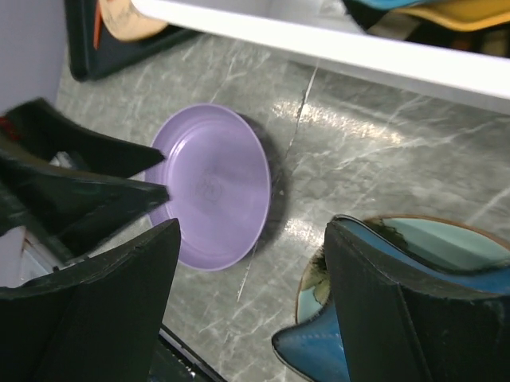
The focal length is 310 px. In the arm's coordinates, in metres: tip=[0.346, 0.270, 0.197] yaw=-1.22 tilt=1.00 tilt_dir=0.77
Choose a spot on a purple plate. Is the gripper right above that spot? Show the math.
Purple plate: pixel (215, 174)
Going straight down, the gripper lands at: (359, 208)
Error right in the picture ~ -0.176 m
Error up in the picture ~ 0.037 m
Picture right, in the arm's axes = (cos(yaw), sin(yaw)) = (cos(-1.22), sin(-1.22)) = (0.344, -0.939)
Picture up, in the arm's axes = (-sin(yaw), cos(yaw)) = (0.939, 0.344)
Move = error right * picture right + error up * picture up = -0.176 * (0.344, -0.939) + 0.037 * (0.939, 0.344) = (-0.026, 0.178) m
Target = tip + move = (0.346, 0.270) + (-0.026, 0.178) = (0.320, 0.448) m
Length of the move = sqrt((-0.026)**2 + 0.178**2) = 0.180 m
Lined up (within 0.02 m)? 0.180 >= 0.02, so no
